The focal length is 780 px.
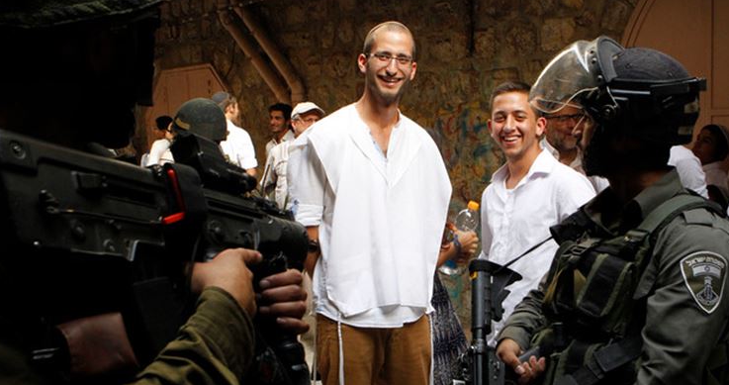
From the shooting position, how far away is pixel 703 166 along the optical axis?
6.05 metres

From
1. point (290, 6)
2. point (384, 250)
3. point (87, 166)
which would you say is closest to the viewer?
point (87, 166)

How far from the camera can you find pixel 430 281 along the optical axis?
391 centimetres

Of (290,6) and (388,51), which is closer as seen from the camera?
(388,51)

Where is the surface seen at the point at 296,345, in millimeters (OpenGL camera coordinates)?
(-155, -349, -1780)

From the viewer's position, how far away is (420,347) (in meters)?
3.85

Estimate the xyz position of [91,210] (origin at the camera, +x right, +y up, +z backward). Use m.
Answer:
(-0.43, -0.03, -1.26)

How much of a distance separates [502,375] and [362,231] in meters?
1.32

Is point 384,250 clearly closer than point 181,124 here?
Yes

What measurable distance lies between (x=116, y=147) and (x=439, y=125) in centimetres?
687

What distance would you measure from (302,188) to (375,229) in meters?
0.41

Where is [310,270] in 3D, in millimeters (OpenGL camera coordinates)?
(-271, -390, -3902)

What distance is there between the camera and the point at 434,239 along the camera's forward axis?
3966mm

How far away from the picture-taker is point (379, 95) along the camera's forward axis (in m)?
3.96

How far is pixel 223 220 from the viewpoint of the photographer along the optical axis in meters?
1.63

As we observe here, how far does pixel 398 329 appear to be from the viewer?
3790 millimetres

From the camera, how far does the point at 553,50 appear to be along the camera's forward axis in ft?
23.8

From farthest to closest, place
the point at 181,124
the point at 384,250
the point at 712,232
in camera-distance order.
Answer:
the point at 181,124
the point at 384,250
the point at 712,232

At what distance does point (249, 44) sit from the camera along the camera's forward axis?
35.3 feet

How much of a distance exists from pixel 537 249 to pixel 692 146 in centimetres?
305

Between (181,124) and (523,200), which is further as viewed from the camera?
(181,124)

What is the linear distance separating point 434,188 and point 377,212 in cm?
40

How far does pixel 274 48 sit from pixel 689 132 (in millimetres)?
8557
